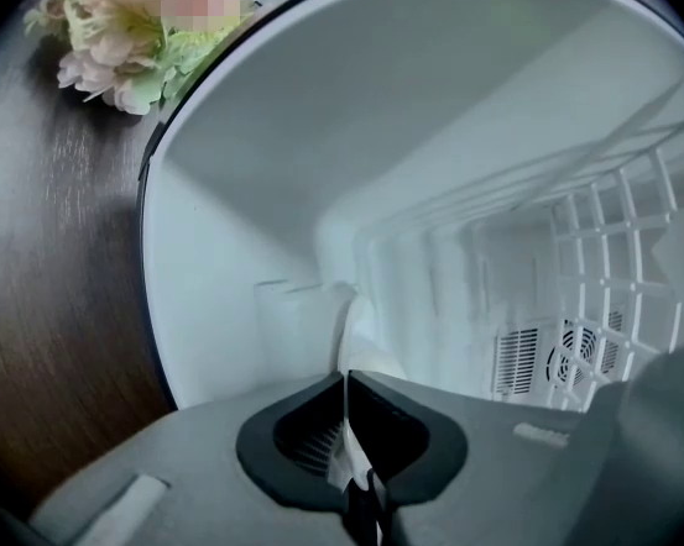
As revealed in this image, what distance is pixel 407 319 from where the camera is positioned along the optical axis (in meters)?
0.21

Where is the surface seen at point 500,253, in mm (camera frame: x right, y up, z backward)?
(173, 23, -166)

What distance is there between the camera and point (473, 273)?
0.592ft

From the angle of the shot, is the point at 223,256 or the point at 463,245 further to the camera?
the point at 463,245

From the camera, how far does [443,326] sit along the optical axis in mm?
196

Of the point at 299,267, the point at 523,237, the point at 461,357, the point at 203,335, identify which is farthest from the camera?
the point at 461,357

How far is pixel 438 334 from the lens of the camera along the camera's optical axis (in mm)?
199

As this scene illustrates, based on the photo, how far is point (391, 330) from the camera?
221 mm

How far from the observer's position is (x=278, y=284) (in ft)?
0.31

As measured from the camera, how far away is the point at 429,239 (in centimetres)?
19.8

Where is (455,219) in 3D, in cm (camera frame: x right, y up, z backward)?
(11.8, 5.8, -17.3)

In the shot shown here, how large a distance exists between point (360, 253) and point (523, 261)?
188 millimetres

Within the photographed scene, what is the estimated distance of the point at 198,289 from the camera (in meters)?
0.06

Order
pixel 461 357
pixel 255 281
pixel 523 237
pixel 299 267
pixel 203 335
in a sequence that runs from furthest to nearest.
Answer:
pixel 461 357 > pixel 523 237 > pixel 299 267 > pixel 255 281 > pixel 203 335

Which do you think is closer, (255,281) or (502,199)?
(255,281)

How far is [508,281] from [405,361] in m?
0.16

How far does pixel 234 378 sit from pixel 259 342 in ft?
0.06

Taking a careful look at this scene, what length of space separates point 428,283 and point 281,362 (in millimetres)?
177

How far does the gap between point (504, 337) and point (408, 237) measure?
6.51 inches

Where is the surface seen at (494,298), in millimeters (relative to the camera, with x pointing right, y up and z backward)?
(170, -27, -171)

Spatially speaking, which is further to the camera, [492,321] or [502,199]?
[492,321]

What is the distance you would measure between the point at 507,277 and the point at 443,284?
0.246 feet

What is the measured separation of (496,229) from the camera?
0.17 metres
